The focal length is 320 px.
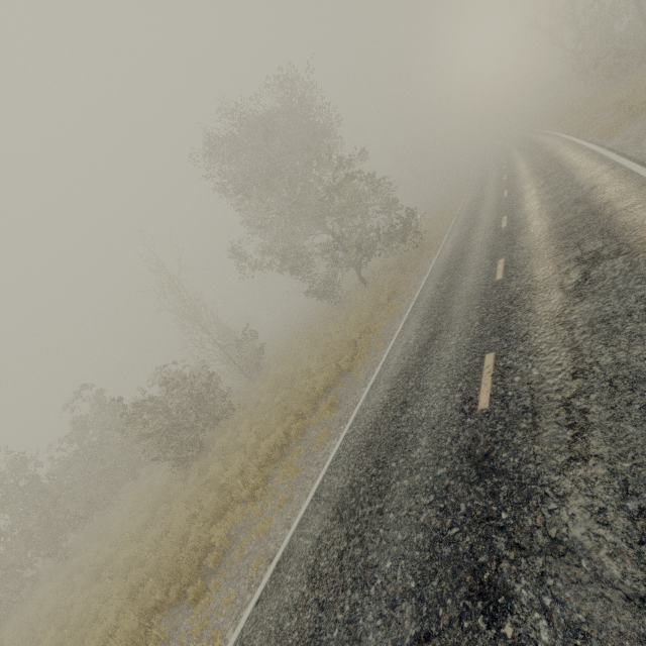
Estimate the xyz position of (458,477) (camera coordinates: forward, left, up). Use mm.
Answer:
(4336, -1822, -2080)

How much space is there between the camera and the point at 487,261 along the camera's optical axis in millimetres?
10555

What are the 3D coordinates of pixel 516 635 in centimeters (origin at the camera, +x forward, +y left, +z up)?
(267, -160, -258)

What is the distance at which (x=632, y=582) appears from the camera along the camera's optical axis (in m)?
2.48

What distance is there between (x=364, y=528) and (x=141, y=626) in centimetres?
617

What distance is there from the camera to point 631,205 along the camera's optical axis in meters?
7.39

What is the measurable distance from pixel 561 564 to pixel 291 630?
3.43m

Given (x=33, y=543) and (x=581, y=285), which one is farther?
(x=33, y=543)

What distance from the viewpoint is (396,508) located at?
4656 mm

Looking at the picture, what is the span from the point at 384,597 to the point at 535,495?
6.75 feet

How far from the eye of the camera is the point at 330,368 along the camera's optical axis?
12664mm

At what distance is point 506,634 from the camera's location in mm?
2719

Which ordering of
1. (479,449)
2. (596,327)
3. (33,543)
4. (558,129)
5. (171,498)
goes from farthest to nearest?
1. (558,129)
2. (33,543)
3. (171,498)
4. (596,327)
5. (479,449)

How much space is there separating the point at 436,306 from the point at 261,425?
7895mm

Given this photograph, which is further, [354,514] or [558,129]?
[558,129]

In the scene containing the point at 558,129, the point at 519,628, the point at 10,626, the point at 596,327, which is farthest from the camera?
the point at 558,129

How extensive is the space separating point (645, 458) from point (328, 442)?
6.26 meters

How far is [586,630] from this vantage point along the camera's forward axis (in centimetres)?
243

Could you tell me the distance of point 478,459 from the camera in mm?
4352

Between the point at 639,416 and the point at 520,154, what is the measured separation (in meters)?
29.4

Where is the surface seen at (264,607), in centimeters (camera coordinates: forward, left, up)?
(493, 89, -434)

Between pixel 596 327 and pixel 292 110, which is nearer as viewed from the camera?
pixel 596 327

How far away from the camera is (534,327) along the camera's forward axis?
234 inches
